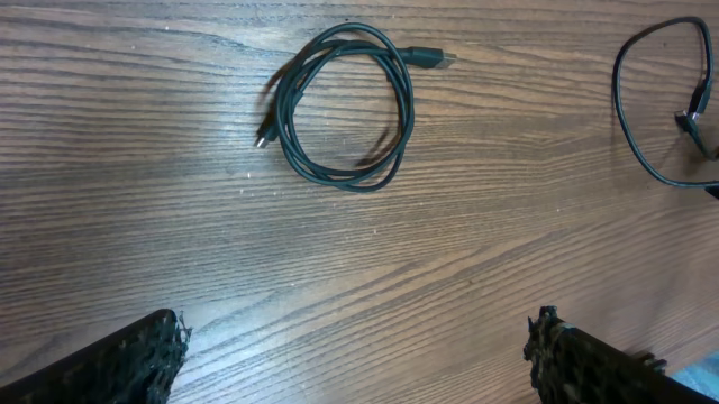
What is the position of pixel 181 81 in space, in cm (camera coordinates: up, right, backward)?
(6.6, -9.7, -19.6)

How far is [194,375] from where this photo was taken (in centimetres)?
23.4

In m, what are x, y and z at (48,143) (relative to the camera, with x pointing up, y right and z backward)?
(0.029, -0.154, -0.178)

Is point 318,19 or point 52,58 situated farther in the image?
point 318,19

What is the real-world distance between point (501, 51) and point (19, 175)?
12.26 inches

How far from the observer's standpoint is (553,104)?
31.5cm

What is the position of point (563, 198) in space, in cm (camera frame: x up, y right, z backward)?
(0.4, 19.4, -34.6)

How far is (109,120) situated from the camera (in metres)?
0.186

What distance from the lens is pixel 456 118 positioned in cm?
27.6

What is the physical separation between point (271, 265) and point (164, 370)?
0.152 meters

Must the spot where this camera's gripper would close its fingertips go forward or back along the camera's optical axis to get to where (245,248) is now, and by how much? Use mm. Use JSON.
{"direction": "forward", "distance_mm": 135}

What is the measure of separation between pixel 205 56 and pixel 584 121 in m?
0.324

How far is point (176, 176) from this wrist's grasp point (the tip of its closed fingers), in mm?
158

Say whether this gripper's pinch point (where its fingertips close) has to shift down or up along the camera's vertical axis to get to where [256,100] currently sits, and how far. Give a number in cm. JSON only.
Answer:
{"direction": "up", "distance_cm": 9.4}

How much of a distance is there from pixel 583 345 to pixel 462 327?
0.266m

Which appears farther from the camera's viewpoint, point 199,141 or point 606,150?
point 606,150

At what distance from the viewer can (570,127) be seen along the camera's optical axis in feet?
1.082

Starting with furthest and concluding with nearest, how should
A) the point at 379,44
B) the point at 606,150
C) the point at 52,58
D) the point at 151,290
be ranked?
the point at 606,150
the point at 379,44
the point at 151,290
the point at 52,58

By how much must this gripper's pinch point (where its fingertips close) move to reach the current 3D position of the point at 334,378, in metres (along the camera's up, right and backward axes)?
(-0.102, -0.019, -0.185)

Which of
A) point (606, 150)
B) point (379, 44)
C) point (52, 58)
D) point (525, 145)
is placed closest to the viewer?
point (52, 58)

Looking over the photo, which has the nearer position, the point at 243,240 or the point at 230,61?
the point at 230,61

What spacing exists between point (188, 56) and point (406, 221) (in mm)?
177

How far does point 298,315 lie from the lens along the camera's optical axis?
256 mm

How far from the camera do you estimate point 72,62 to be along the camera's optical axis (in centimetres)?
17.5

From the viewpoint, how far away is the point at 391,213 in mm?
270

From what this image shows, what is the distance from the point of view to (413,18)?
0.244m

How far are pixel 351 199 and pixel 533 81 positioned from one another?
0.605 ft
